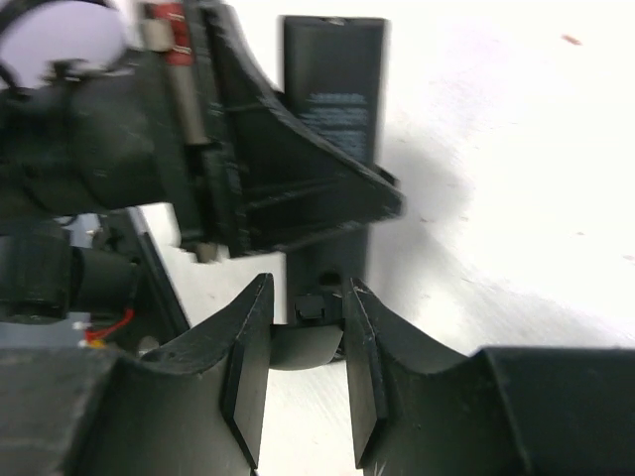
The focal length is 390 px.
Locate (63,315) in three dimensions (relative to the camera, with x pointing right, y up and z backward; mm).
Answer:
(-214, -67, -327)

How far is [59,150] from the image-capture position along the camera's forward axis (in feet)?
0.49

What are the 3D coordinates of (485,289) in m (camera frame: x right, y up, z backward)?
(0.097, -0.030, -0.221)

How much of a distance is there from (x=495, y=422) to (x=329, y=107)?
15.3cm

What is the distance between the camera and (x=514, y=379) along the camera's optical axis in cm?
3.2

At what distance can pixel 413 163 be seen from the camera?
0.856 feet

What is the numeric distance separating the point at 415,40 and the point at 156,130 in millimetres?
215

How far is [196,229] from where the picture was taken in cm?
15.4

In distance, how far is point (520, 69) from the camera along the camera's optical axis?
0.765 feet

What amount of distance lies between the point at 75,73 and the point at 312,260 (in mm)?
132

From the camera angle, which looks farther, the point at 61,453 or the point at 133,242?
the point at 133,242

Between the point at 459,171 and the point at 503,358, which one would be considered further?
the point at 459,171

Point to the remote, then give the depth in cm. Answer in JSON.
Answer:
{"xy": [332, 109], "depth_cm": 16.9}

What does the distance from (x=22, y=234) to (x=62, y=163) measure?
203mm

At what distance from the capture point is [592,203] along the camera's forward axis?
0.20 meters

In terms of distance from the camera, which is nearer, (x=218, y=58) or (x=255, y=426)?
(x=255, y=426)

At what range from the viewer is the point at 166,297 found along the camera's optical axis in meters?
0.37

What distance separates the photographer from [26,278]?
0.30 meters
